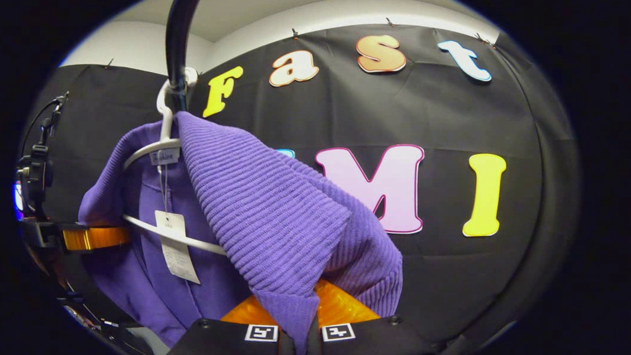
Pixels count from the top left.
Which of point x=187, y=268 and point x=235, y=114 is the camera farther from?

Point x=235, y=114, it's more distant.

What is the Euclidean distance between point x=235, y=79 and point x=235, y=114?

Around 25.7 centimeters.

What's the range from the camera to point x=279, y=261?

Roughly 7.7 centimeters.

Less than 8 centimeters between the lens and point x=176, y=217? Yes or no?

No

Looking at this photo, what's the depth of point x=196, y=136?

That's 9.5 centimeters.

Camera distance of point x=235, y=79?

Depth: 80.2 centimeters.

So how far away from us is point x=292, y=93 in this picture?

Roughly 68.7 centimeters from the viewpoint.

